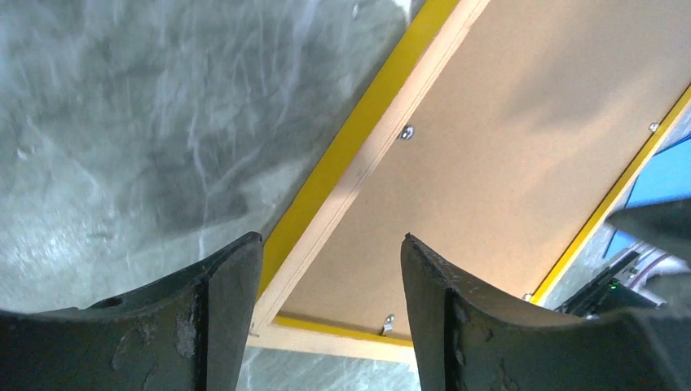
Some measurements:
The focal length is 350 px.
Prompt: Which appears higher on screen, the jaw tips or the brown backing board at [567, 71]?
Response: In the 2D image, the brown backing board at [567, 71] appears higher than the jaw tips.

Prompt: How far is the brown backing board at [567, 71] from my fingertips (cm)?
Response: It measures 20.2 cm.

